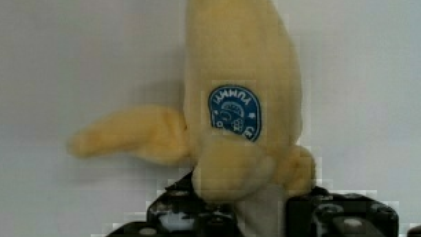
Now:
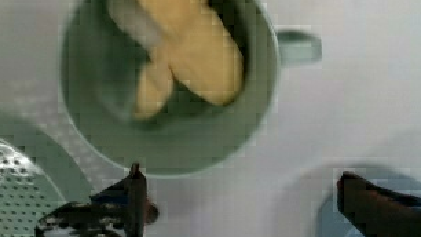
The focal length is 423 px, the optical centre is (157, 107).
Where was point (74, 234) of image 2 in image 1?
on the gripper
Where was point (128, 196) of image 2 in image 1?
on the gripper
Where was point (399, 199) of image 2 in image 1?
on the gripper
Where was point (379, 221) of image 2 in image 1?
on the gripper
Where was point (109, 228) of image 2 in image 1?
on the gripper
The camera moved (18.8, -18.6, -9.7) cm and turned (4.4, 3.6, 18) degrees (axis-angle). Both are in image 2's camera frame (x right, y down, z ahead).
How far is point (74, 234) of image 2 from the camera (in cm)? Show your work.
Same point in image 1: it moves with the camera, so can't triangulate
Depth: about 10.7 cm
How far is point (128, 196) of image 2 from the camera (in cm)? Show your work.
Same point in image 1: it moves with the camera, so can't triangulate
Depth: about 13.1 cm
